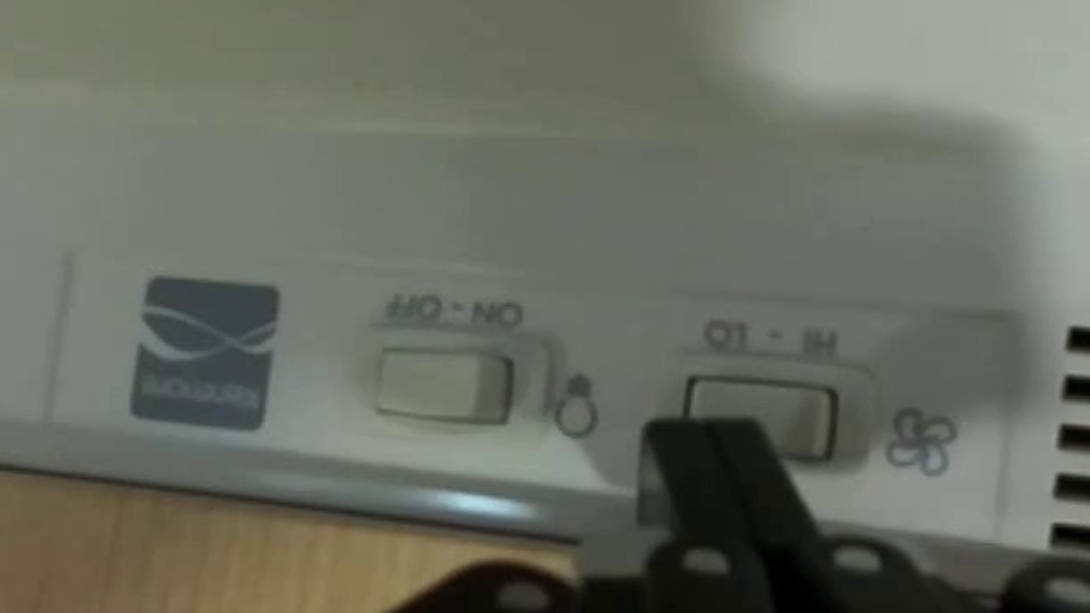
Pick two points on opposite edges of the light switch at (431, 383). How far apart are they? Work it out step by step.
Actual size ≈ 2.0 cm
Edges: (377, 379), (511, 390)
Size in the image = √((511 - 377)² + (390 - 379)²) = 134 px
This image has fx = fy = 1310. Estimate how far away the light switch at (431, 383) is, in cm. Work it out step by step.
Distance from the camera = focal length · actual size / size in the image = 1310 · 2.0 / 134 = 19.6 cm
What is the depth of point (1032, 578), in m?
0.124
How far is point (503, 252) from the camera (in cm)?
19.5
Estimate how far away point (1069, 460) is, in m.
0.174
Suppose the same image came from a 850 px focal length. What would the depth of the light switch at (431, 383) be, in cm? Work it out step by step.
Distance from the camera = focal length · actual size / size in the image = 850 · 2.0 / 134 = 12.7 cm
